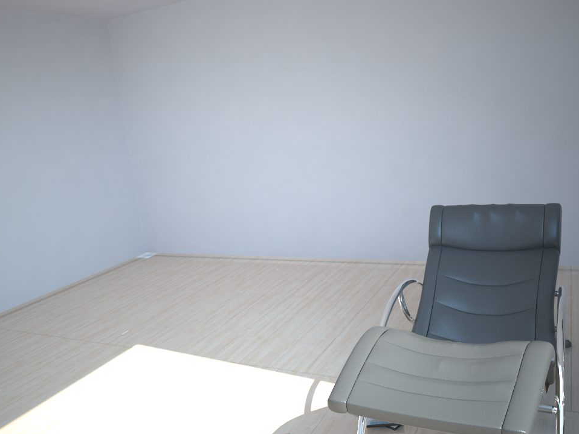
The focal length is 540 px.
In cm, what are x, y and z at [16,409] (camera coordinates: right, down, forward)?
(-172, 122, 336)

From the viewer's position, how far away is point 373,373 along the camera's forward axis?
1910 millimetres

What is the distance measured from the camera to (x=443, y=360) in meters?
1.98

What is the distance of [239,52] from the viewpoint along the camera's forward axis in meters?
5.71

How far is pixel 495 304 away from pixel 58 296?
451 centimetres

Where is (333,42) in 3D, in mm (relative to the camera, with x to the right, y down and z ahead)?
(431, -1698, 5218)

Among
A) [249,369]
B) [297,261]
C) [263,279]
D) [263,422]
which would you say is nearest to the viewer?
[263,422]

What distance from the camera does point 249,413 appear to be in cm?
302

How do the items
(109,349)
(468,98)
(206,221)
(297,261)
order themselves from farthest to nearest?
(206,221) → (297,261) → (468,98) → (109,349)

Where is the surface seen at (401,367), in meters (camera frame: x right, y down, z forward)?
(0.41, 0.55, 1.96)

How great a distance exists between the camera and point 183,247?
667 centimetres

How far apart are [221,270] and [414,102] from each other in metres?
2.70

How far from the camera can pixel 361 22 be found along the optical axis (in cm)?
506

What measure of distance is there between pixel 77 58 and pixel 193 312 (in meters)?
3.31

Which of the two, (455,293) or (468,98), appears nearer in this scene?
(455,293)

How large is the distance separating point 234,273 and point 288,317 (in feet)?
5.01

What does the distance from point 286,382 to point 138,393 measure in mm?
946

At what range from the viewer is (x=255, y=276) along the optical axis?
555 centimetres

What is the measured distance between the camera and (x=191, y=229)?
21.5 ft

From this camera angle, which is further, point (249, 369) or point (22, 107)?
point (22, 107)

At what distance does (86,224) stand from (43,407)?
308 cm

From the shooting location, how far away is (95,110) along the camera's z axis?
20.5ft

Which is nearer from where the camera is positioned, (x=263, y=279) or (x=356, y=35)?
(x=356, y=35)
